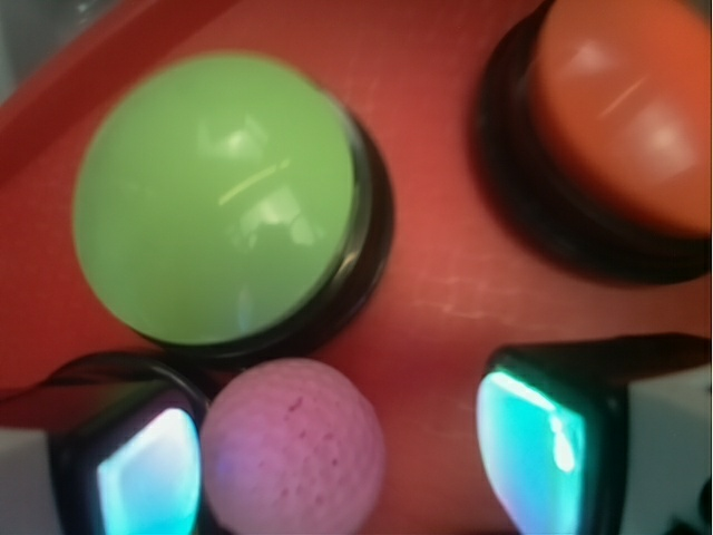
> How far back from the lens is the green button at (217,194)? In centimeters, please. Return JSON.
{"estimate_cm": 8.0}
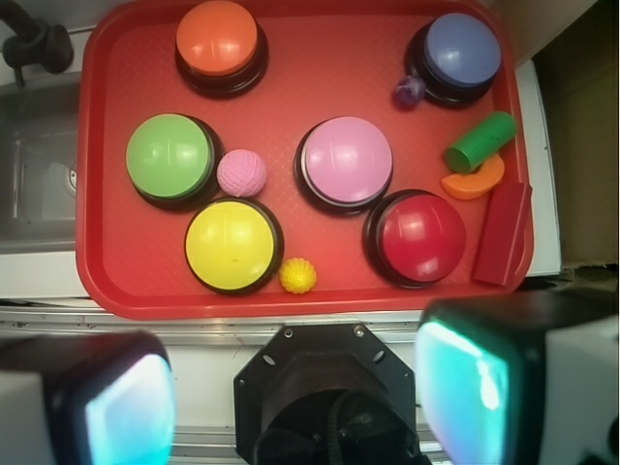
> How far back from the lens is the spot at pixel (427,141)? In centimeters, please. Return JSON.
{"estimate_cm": 29.4}
